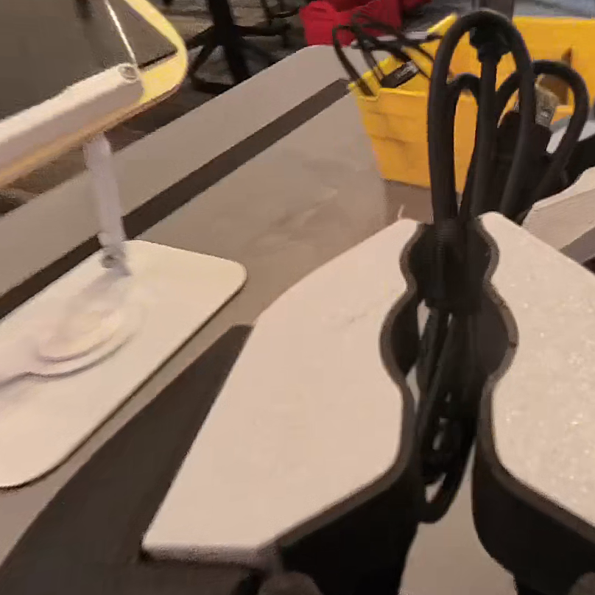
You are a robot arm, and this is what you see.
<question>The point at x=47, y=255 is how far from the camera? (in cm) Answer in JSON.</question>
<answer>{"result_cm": 64}</answer>
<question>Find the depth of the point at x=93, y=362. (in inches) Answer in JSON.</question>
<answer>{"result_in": 19}</answer>
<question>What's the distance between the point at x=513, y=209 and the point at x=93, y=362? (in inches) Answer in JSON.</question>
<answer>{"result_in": 16}</answer>
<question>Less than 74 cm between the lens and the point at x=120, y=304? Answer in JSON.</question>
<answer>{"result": true}</answer>
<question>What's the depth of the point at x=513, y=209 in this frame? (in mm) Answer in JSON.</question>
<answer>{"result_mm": 146}</answer>
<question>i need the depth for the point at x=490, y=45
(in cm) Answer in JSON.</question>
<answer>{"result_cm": 15}</answer>
